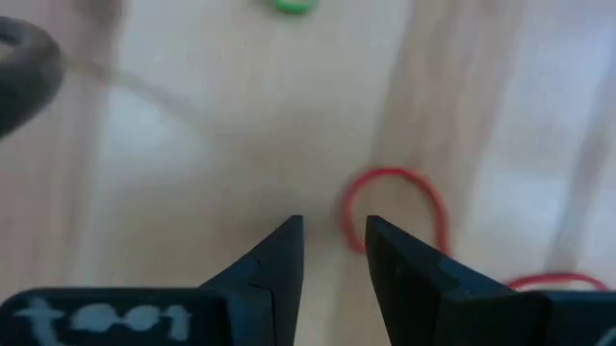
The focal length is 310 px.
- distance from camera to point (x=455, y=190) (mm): 121
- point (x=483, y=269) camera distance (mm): 128
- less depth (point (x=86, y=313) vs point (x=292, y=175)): point (x=86, y=313)
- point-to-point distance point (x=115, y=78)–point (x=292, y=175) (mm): 61
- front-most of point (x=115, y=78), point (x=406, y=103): point (x=115, y=78)
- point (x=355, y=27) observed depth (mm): 105
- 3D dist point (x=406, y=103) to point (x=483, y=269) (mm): 76
